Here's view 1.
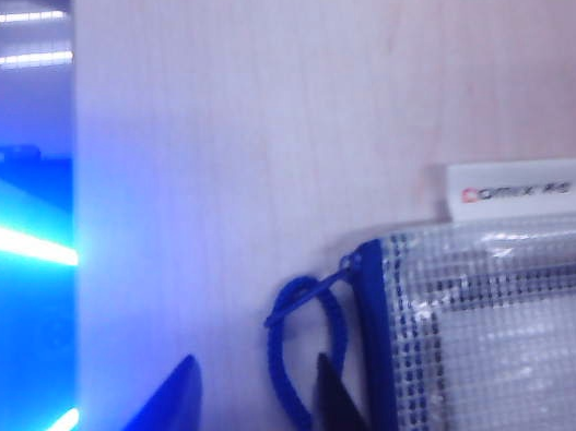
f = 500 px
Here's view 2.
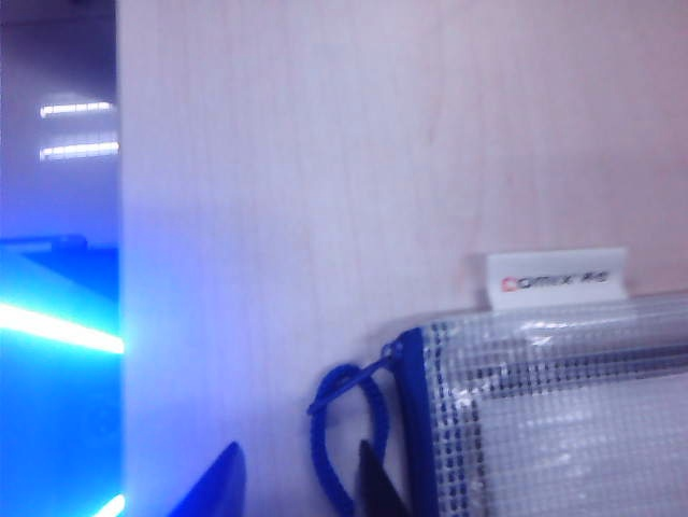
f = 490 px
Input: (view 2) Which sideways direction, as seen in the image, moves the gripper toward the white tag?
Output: right
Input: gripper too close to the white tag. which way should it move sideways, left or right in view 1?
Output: left
